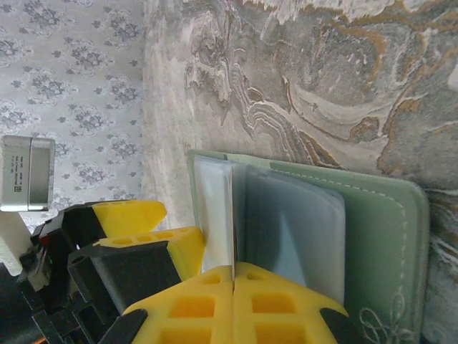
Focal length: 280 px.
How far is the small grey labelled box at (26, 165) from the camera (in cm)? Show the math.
Physical size ≈ 4.2 cm
Endpoints: (25, 211), (28, 137)
Size in the image = √((28 − 25)² + (211 − 137)²) = 74 px
Distance = focal length × physical size / size in the image = 280 × 4.2 / 74 = 15.9 cm
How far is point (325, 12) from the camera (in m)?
0.088
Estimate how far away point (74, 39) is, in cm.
49.0
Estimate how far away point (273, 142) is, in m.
0.118
